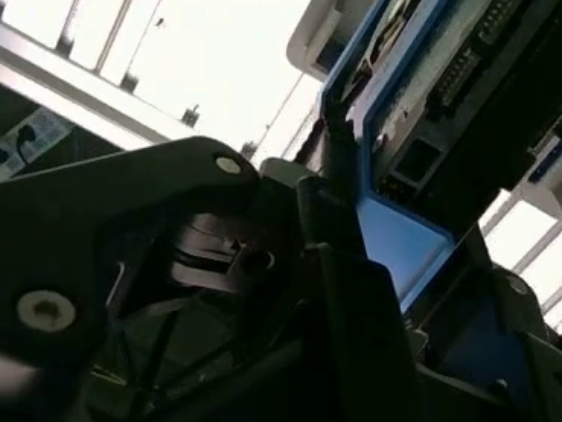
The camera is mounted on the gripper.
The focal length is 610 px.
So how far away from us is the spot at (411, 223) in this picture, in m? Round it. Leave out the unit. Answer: 0.11
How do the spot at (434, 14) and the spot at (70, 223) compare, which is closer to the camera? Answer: spot at (70, 223)
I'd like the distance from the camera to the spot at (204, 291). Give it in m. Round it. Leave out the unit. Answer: 0.11
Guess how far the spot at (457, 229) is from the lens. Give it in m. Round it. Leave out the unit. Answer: 0.12
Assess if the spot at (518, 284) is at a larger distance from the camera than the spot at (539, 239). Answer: no
